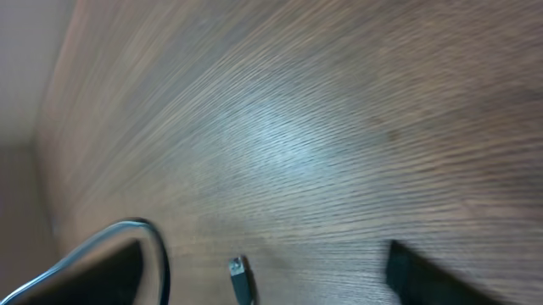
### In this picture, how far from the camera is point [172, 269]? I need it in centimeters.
Approx. 33.0 cm

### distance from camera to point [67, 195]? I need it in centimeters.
Approx. 61.7 cm

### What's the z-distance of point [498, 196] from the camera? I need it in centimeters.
Approx. 11.8 cm

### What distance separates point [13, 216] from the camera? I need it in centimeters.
Approx. 76.0 cm

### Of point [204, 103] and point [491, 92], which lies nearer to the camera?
Point [491, 92]

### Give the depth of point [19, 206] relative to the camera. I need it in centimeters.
Approx. 77.3 cm

